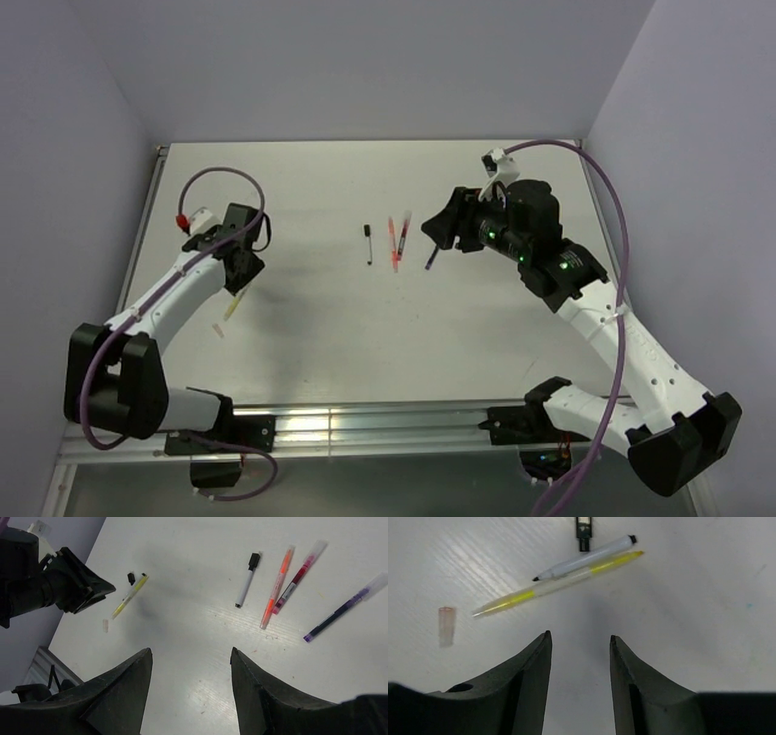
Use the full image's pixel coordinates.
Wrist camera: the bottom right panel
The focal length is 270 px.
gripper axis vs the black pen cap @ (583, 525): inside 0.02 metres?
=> Yes
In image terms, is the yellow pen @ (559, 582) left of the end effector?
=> Yes
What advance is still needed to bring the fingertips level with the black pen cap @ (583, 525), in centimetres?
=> 9.9 centimetres
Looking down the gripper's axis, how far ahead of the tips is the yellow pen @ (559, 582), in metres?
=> 0.074 metres
